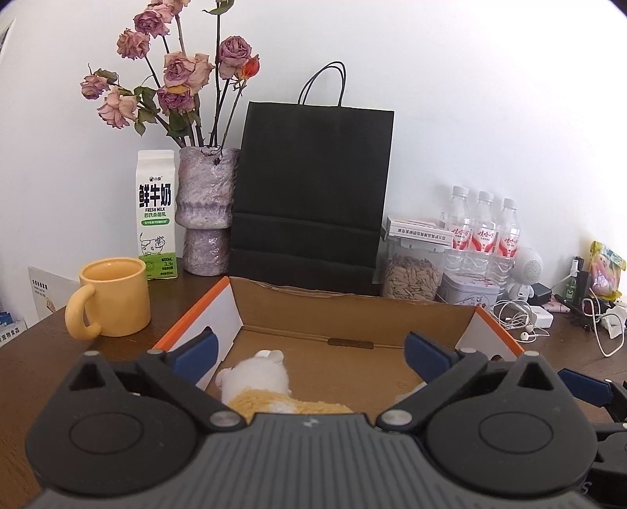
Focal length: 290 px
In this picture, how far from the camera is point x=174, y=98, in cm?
36.5
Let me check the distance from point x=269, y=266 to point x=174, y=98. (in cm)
32.8
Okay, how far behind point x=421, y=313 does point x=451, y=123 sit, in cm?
16.1
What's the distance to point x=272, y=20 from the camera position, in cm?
47.8
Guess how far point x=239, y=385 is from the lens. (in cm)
19.7
